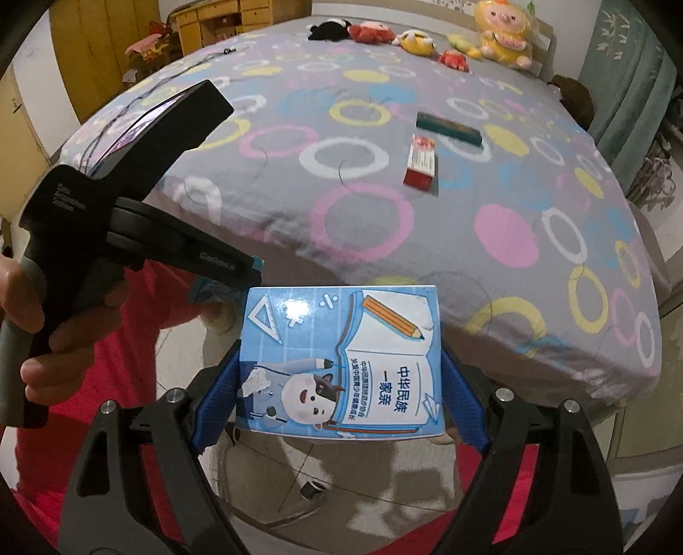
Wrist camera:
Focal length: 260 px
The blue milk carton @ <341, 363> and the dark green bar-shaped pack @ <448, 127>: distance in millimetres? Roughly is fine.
424
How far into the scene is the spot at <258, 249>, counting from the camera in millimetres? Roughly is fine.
295
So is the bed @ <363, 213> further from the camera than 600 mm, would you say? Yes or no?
No
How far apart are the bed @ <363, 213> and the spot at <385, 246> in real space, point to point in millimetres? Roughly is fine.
43
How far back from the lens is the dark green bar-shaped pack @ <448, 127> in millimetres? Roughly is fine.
363
